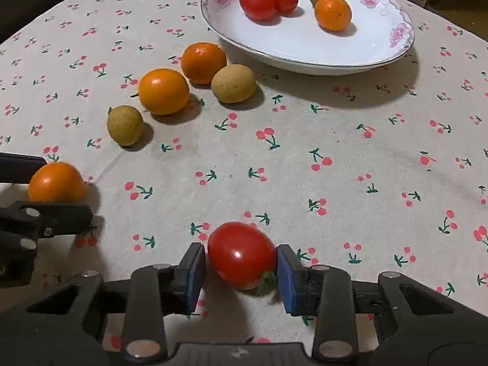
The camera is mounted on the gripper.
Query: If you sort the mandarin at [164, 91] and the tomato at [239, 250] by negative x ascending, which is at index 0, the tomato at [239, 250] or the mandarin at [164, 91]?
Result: The tomato.
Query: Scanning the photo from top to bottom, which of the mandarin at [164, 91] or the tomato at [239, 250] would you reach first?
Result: The mandarin.
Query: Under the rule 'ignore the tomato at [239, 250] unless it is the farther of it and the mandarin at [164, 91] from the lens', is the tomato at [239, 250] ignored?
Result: Yes.
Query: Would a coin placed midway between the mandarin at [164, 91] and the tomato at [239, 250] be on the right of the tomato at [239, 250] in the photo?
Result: No.
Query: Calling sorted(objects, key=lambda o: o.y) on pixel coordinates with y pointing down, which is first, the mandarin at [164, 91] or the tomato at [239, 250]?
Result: The mandarin.
